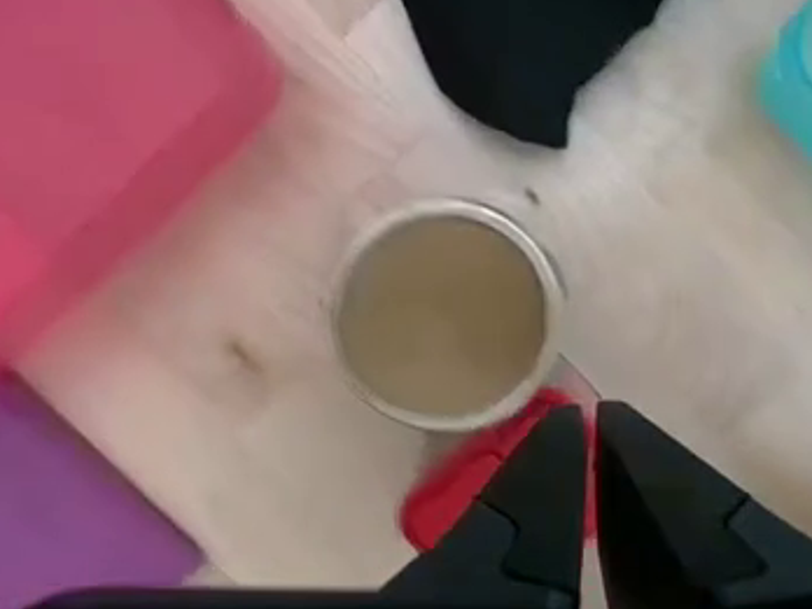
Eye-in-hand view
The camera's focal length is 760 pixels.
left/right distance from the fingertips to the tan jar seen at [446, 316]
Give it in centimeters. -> 2.7 to the left
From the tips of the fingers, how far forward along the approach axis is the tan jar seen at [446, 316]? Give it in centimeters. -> 7.7
